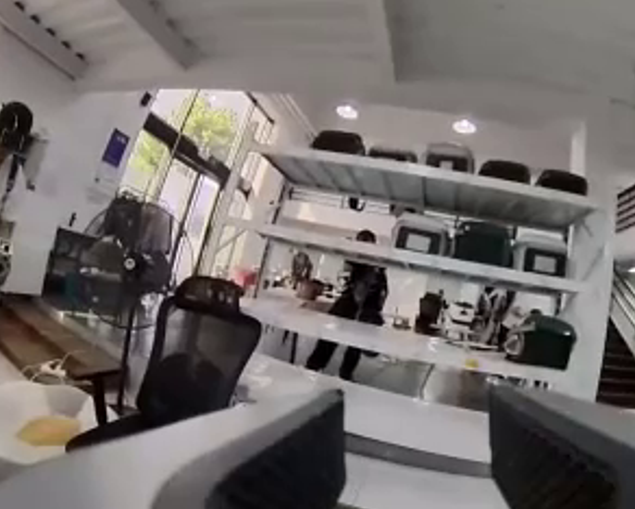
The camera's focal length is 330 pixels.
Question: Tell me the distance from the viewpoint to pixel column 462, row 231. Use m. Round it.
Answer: 1.5 m

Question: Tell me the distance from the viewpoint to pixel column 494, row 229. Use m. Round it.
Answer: 1.5 m

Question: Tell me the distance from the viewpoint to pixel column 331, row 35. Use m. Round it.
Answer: 2.1 m

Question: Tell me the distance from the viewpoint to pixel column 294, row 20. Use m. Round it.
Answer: 2.0 m

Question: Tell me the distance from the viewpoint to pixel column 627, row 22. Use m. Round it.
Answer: 1.0 m

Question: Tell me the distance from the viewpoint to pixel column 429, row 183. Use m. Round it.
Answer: 1.6 m

